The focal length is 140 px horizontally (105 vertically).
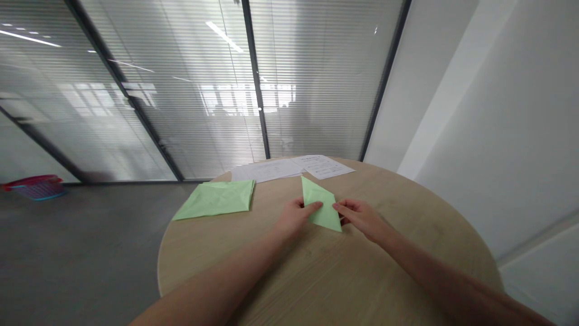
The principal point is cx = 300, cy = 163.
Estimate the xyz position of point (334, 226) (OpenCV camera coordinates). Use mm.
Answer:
(76, 187, 322)

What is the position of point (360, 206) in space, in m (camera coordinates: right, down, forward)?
(0.133, 0.125, 0.316)

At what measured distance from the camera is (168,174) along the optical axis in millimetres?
1782

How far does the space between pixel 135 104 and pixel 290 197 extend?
1.789 meters

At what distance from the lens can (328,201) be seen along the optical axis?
34.5 centimetres

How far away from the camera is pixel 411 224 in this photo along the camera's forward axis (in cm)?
38.1

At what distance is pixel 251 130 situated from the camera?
3.944m

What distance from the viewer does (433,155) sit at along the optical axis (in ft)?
3.499

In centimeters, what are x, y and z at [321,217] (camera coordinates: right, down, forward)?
(5.0, 16.6, 33.7)

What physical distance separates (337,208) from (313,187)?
8.3 centimetres

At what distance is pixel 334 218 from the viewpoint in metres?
0.329

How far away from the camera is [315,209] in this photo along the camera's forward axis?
331 mm

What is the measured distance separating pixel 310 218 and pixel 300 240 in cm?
7.0

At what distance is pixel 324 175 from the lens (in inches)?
25.64

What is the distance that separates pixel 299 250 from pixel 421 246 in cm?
26.6

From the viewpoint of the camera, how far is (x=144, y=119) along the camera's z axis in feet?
4.382
